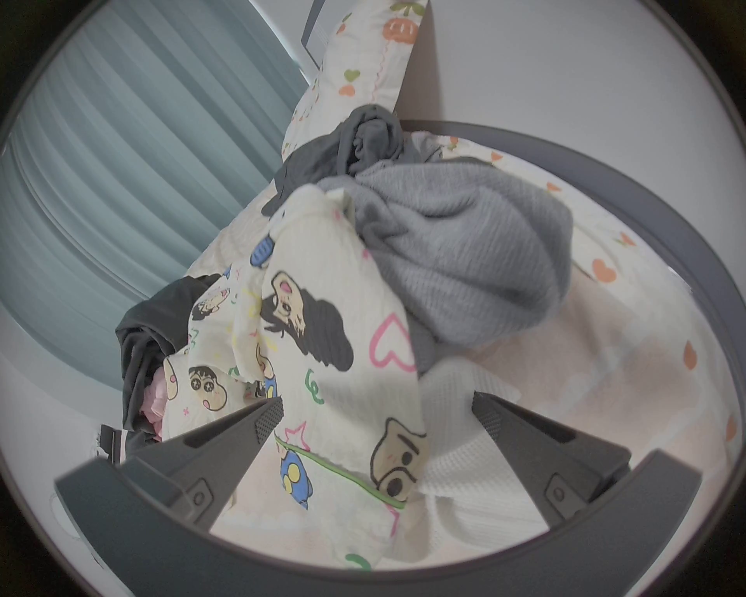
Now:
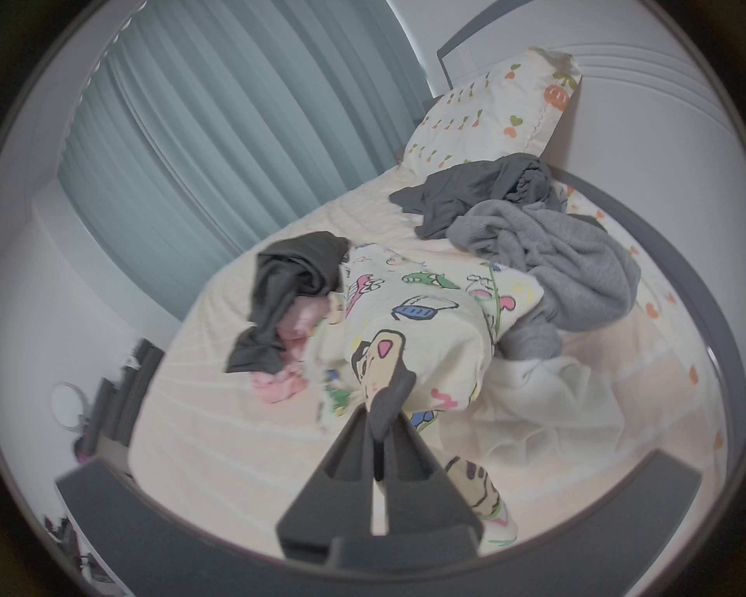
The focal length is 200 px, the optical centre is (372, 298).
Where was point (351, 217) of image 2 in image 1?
[231, 244]
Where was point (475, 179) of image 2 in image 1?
[311, 163]
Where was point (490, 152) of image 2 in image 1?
[329, 123]
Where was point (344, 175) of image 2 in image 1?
[237, 195]
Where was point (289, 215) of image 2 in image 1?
[194, 252]
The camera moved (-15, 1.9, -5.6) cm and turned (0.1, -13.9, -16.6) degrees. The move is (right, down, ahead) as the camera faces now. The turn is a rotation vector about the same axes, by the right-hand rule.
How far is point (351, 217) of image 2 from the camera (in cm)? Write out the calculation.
Same point in image 1: (231, 244)
Lens distortion: too large to triangulate
Estimated depth ~ 63.4 cm
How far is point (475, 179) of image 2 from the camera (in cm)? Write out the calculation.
Same point in image 1: (311, 163)
Lens distortion: too large to triangulate
Estimated depth ~ 29.5 cm
